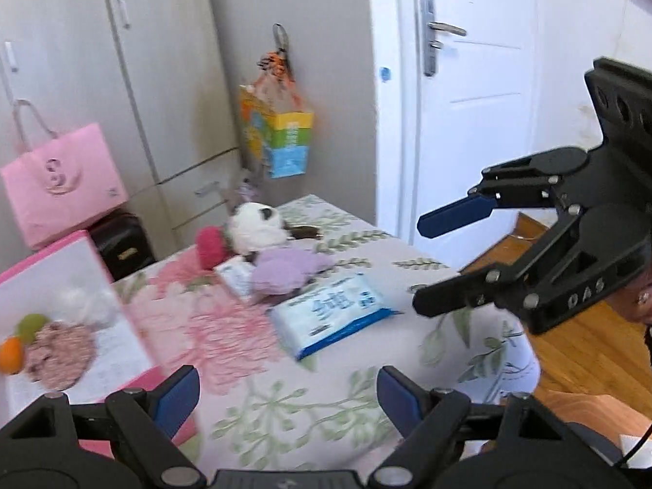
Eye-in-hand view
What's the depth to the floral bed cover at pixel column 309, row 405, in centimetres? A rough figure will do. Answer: The floral bed cover at pixel column 309, row 405 sits about 33 cm away.
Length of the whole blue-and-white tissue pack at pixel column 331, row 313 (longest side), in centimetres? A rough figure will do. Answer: Probably 12 cm.
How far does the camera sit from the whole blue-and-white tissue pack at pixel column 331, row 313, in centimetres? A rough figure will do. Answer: It's 39 cm away.
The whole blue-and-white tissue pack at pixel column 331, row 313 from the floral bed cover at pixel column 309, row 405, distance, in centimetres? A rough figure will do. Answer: About 11 cm apart.
